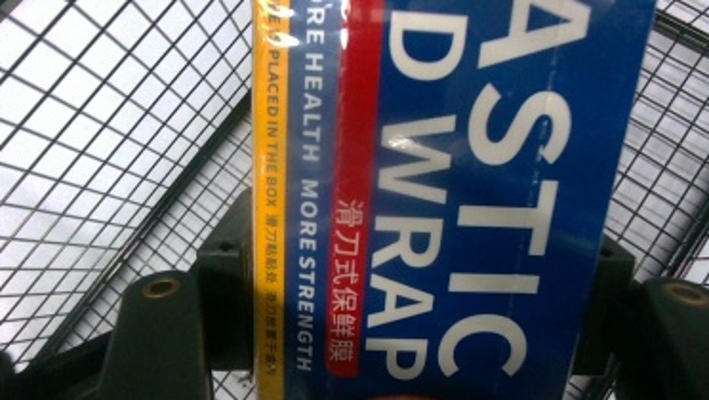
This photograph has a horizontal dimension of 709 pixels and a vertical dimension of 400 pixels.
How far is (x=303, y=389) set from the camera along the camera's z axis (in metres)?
0.06

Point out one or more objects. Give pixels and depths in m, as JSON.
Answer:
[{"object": "long blue-and-red cardboard plastic-wrap box", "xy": [483, 183], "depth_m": 0.054}]

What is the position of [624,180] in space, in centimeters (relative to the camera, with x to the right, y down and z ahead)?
(12.3, -0.9, 18.8)

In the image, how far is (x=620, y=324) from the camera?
62 millimetres

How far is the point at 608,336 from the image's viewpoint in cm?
6.4

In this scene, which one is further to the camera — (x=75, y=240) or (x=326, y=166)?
(x=75, y=240)

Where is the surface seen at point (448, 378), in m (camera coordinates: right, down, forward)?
(0.014, 0.027, 0.062)

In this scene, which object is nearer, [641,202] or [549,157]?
[549,157]

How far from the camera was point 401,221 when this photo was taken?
0.06 meters

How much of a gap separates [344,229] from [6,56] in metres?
0.26

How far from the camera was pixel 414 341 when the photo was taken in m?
0.06

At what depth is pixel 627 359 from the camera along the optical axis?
0.200 ft

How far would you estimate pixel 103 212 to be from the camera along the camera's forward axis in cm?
20.4

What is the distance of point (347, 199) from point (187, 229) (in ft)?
0.55

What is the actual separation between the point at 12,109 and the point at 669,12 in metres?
0.34

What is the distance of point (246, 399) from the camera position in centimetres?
18.5
